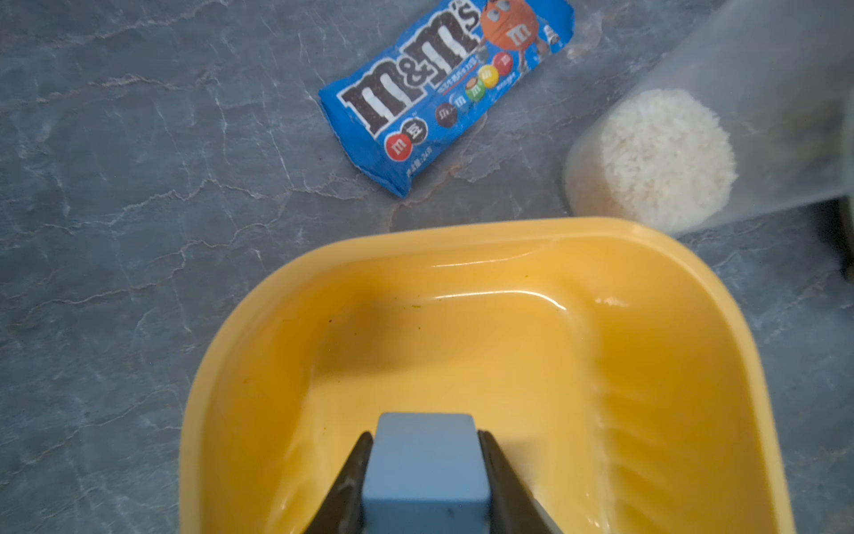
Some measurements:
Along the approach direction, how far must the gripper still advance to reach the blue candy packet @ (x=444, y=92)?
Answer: About 10.4 centimeters, forward only.
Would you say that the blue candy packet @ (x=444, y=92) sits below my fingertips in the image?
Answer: No.
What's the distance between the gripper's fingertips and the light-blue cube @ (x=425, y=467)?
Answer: Looks like 2.2 centimeters.
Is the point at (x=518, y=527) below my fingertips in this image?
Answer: Yes.
